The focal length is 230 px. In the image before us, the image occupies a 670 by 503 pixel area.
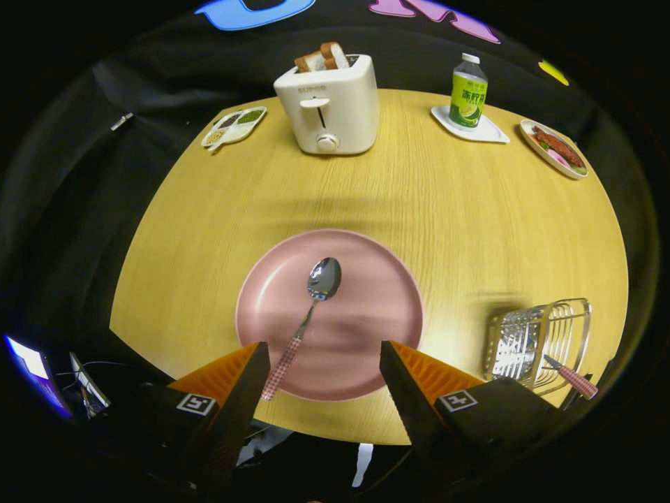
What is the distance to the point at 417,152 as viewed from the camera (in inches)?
12.42

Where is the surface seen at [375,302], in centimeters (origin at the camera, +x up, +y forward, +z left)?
(-6.0, 23.0, -4.3)

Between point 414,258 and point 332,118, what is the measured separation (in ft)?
0.76

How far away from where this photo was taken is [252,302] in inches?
9.51

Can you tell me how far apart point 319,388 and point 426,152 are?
0.40 meters

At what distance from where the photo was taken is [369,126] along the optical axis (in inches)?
11.14

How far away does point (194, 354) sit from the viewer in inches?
9.35

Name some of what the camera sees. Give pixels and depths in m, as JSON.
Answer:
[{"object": "pink plate", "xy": [362, 307], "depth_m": 0.231}, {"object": "light wood-grain table", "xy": [432, 209], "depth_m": 0.268}, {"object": "toaster", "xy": [329, 105], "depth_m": 0.232}, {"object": "silver spoon", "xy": [306, 314], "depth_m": 0.235}]

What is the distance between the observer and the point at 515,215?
0.797ft

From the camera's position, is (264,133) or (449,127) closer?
(449,127)

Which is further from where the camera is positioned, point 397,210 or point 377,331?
point 397,210

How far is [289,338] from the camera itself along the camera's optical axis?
0.23m

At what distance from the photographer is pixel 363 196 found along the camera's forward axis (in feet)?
0.96

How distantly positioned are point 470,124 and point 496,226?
242 millimetres

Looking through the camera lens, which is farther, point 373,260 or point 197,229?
point 197,229

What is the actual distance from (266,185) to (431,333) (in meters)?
0.33

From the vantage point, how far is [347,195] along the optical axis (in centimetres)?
29.9

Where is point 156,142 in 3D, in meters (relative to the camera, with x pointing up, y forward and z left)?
(0.495, 0.571, 0.672)
